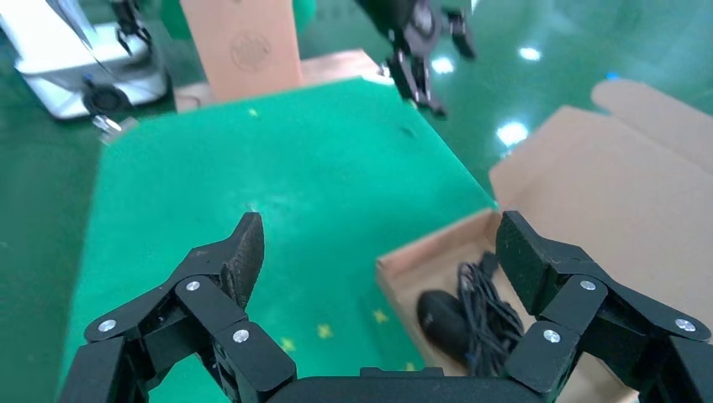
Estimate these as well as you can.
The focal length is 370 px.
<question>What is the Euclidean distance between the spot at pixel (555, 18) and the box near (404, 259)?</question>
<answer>The real-world distance between the spot at pixel (555, 18) and the box near (404, 259) is approximately 241 centimeters.</answer>
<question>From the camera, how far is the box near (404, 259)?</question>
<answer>The range from the camera to the box near (404, 259) is 45 centimeters.</answer>
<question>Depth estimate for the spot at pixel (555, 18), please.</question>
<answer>The spot at pixel (555, 18) sits 221 centimeters from the camera.</answer>
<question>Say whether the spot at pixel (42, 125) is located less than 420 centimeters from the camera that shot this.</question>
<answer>Yes.</answer>
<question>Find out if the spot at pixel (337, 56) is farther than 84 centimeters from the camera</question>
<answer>Yes.</answer>
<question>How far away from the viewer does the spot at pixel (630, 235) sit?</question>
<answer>Relative to the camera, the spot at pixel (630, 235) sits at a depth of 39 centimeters.</answer>
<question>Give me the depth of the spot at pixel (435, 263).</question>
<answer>The spot at pixel (435, 263) has a depth from the camera of 48 centimeters.</answer>
